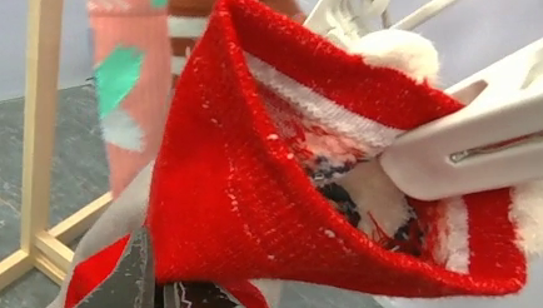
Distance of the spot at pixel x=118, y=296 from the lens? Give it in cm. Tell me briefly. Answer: Along the camera's viewing axis, the spot at pixel x=118, y=296 is 9 centimeters out.
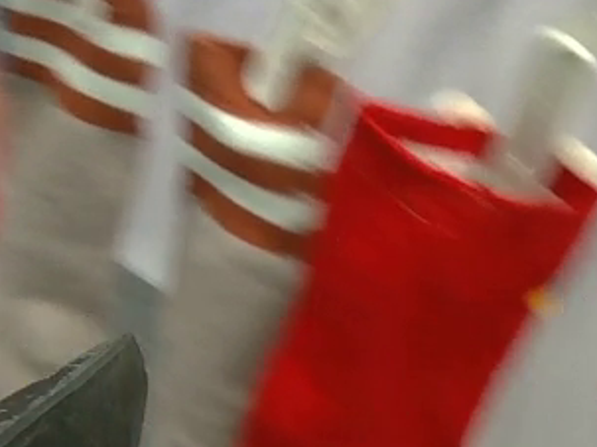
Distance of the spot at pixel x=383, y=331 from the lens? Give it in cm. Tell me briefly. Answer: Along the camera's viewing axis, the spot at pixel x=383, y=331 is 26 centimeters out.
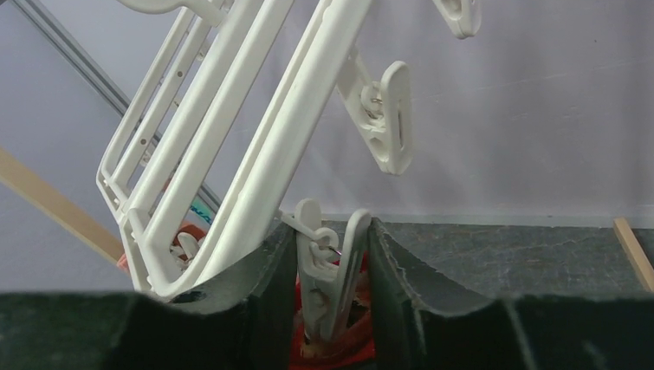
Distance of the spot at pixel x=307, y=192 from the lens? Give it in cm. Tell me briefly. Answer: Along the camera's viewing axis, the spot at pixel x=307, y=192 is 82 centimeters out.
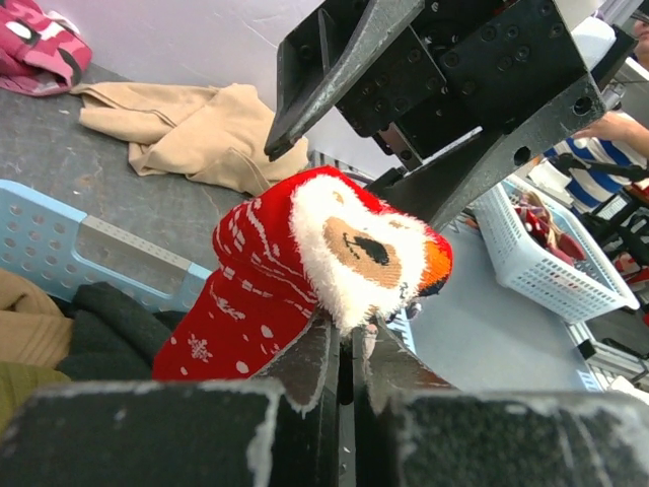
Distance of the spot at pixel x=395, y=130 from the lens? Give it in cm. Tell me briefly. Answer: Along the camera's viewing axis, the spot at pixel x=395, y=130 is 22 centimeters out.
